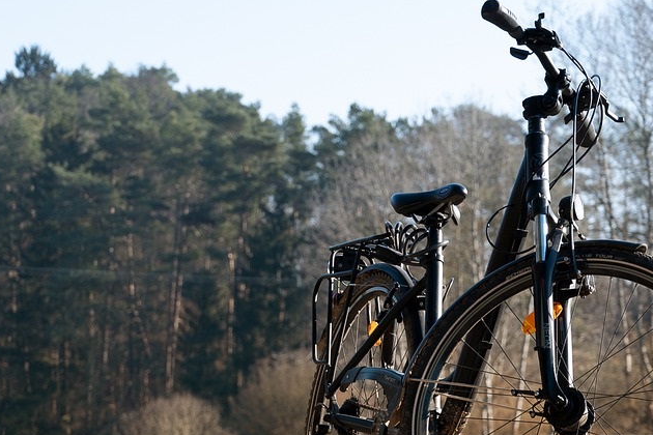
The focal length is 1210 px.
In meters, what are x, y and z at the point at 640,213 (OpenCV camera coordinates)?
(7.67, -0.09, 29.52)

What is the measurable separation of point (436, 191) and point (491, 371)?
50.3 inches

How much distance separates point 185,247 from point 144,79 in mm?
24837

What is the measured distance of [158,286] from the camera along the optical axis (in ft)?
182

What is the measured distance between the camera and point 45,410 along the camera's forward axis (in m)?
50.9

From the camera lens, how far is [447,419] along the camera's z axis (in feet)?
15.2

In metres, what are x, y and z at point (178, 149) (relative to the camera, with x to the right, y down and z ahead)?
(-6.40, -2.93, 52.68)

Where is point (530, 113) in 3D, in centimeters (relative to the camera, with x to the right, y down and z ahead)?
(80, -41, 478)

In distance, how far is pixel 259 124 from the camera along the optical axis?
55640 mm

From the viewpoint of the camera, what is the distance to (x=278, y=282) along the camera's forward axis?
5223 centimetres

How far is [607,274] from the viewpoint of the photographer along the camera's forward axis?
430 cm

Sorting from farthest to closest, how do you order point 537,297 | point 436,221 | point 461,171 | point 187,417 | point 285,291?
point 285,291 → point 187,417 → point 461,171 → point 436,221 → point 537,297

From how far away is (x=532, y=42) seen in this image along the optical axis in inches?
191

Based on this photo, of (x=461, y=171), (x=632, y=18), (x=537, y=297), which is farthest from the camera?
(x=461, y=171)

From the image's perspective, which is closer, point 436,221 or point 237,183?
point 436,221

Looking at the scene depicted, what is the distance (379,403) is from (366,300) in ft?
1.93

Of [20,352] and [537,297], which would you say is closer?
[537,297]

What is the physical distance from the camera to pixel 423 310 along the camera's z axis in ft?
17.4

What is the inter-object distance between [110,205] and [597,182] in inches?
1094

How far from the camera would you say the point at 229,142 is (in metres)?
53.0

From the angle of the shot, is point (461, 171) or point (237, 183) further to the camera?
point (237, 183)

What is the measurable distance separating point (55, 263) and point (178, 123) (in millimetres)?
8260

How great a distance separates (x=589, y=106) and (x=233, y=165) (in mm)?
48767
